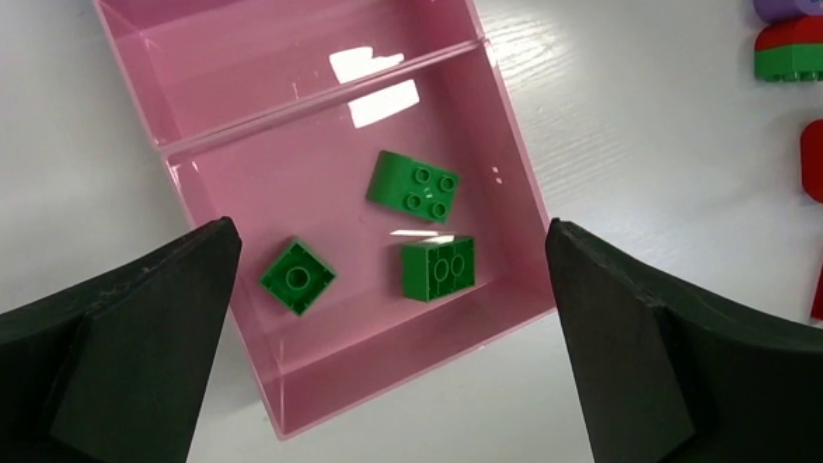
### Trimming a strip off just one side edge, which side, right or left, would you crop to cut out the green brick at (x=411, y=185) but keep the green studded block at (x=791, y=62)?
left

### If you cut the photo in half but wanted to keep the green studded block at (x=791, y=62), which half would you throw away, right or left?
left

